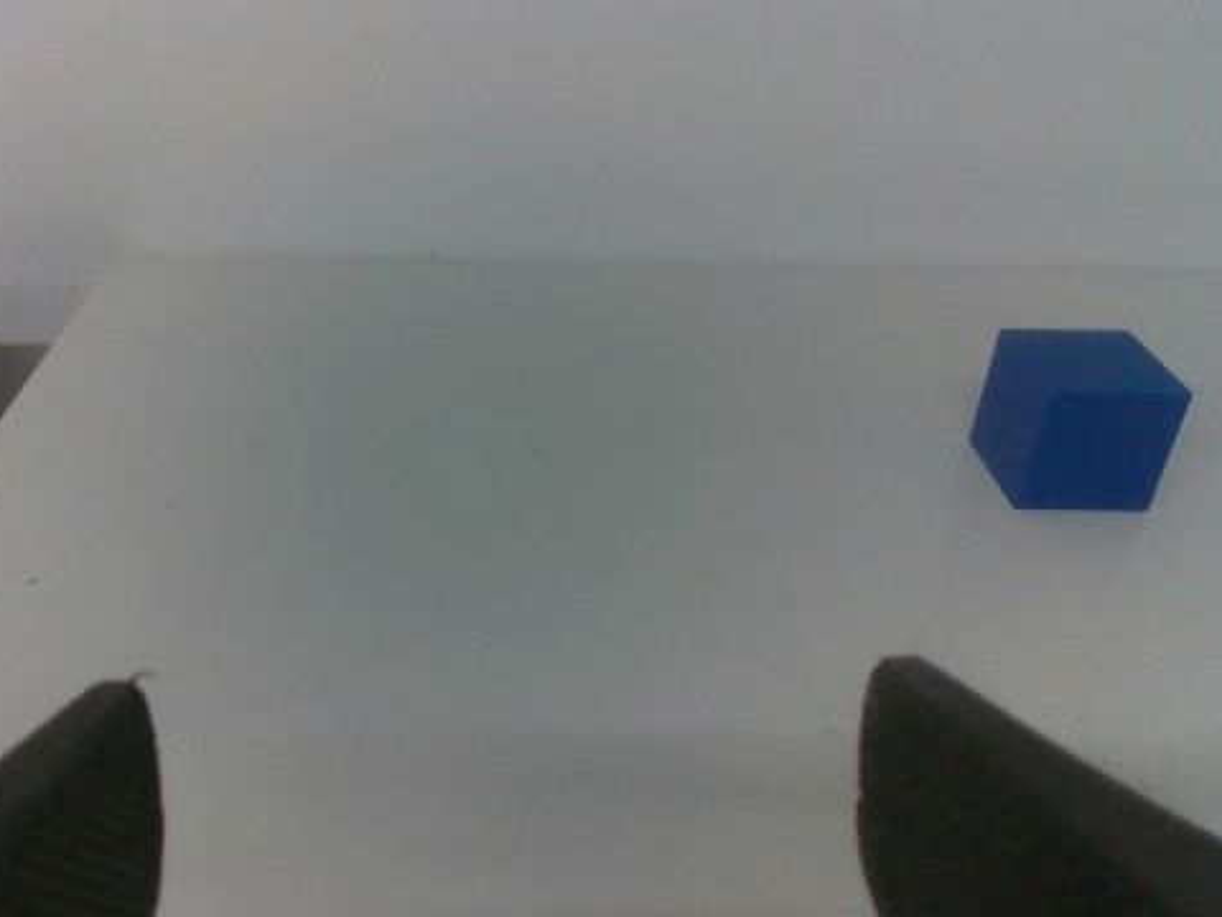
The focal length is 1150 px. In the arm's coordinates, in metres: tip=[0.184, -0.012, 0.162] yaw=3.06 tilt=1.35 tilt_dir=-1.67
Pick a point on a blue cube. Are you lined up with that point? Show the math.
Blue cube: at (1078, 419)
Spot straight below the gripper: below the picture
Offset right in the picture ~ 0.216 m
Offset up in the picture ~ 0.263 m
Picture right, in the arm's axes = (cos(yaw), sin(yaw)) = (cos(3.06), sin(3.06)) = (-0.997, 0.082)
Picture up, in the arm's axes = (-sin(yaw), cos(yaw)) = (-0.082, -0.997)
Move = offset right * picture right + offset up * picture up = 0.216 * (-0.997, 0.082) + 0.263 * (-0.082, -0.997) = (-0.237, -0.244) m
Goal = tip + move = (0.184, -0.012) + (-0.237, -0.244) = (-0.053, -0.256) m
Distance to move = sqrt((-0.237)**2 + (-0.244)**2) = 0.340 m
Lined up (within 0.02 m)? 0.340 >= 0.02, so no
